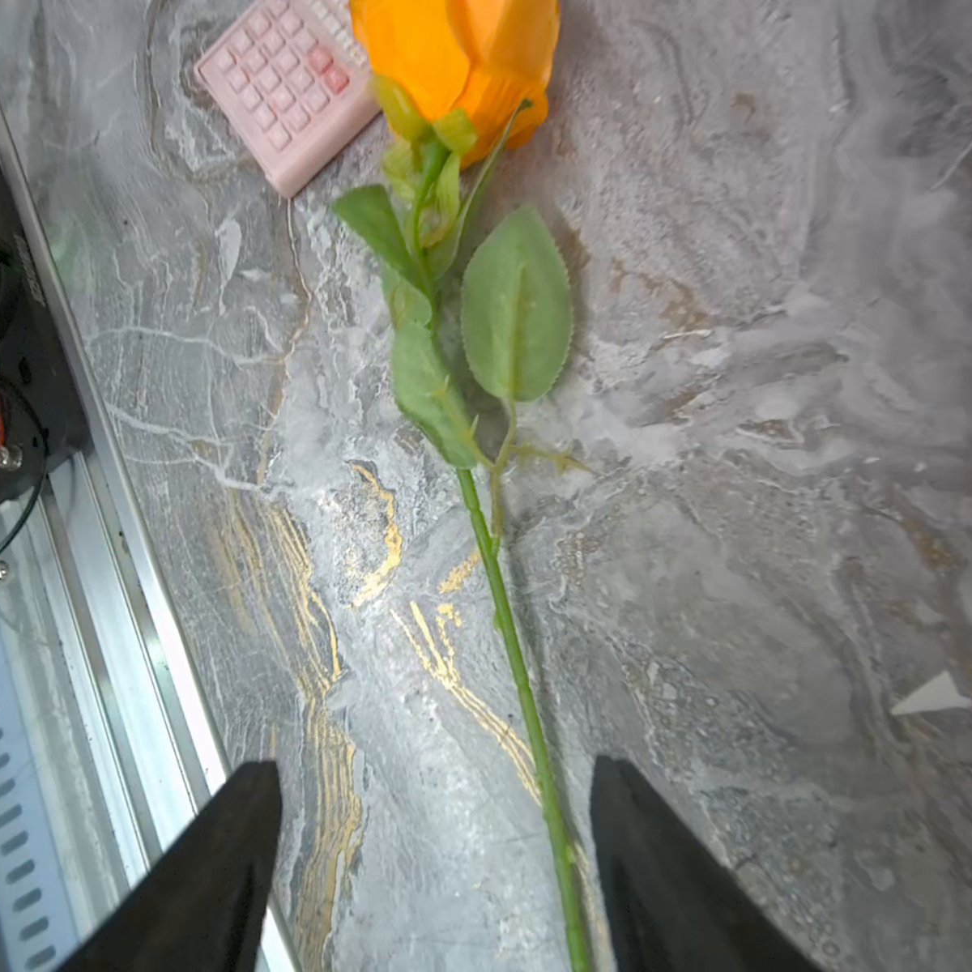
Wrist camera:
With y growing downward, would a filter keeping objects whose y is greater than the y of the green stem located at 467,480 keep the orange rose located at 462,52?
no
Which way would a fan aimed from the orange rose located at 462,52 at the pink calculator located at 284,72 push the air, right or left as seen by the camera?
left
If this photo were printed as a transparency, would the pink calculator located at 284,72 appear on the left or right when viewed face-up?
left
